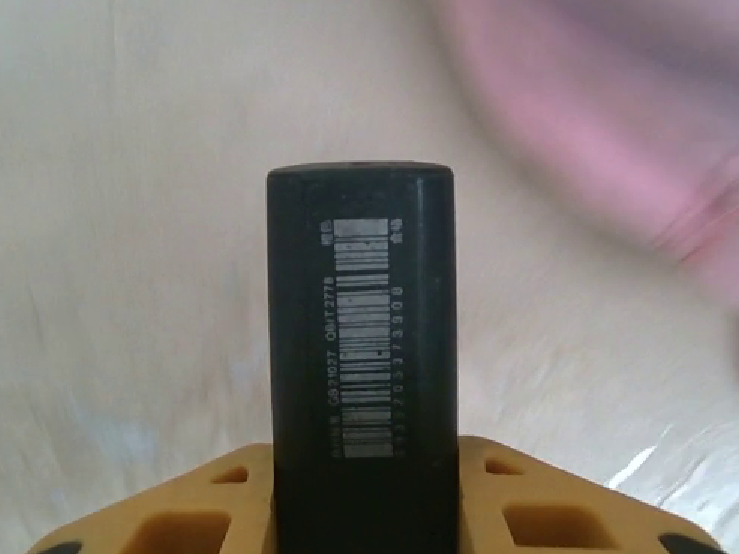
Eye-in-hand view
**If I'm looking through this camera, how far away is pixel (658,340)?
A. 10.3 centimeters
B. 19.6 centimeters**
B

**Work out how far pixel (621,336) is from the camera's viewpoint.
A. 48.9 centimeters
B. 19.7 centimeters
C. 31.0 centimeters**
B

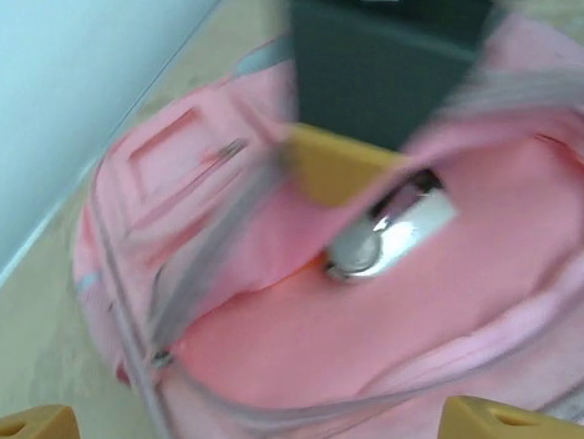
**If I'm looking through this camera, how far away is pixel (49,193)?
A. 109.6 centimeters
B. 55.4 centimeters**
B

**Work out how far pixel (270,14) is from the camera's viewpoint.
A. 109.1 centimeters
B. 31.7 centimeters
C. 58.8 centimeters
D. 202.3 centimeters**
C

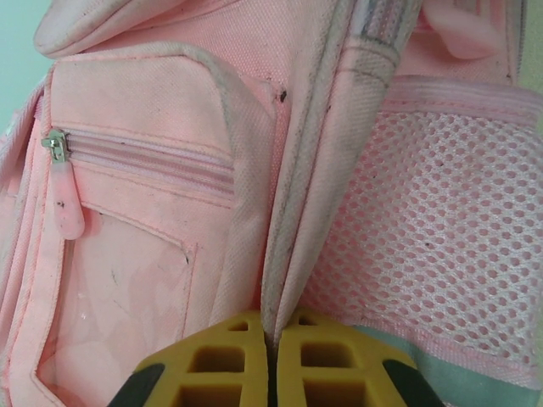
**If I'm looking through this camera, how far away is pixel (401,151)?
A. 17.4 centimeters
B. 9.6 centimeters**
B

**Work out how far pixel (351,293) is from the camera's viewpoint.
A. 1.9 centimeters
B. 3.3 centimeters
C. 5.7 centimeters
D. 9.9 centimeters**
D

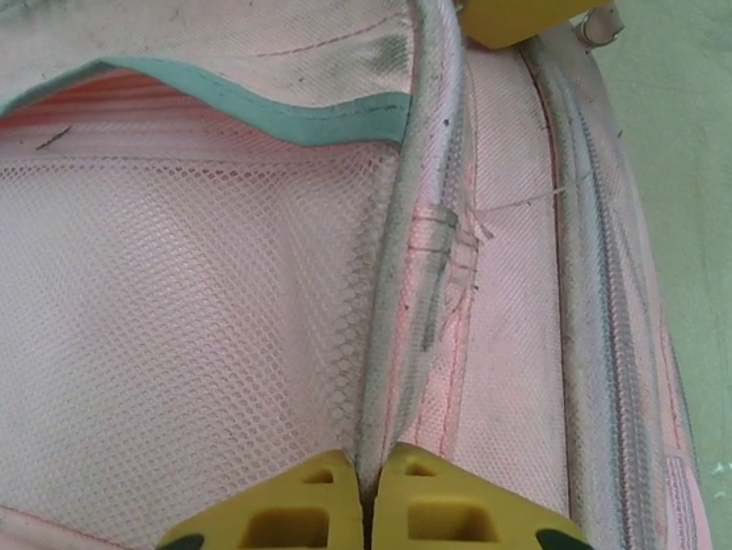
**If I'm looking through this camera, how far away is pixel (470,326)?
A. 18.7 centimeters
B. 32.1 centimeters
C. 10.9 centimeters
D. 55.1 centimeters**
C

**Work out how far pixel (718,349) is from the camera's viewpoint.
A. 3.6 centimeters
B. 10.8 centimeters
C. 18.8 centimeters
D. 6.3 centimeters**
C

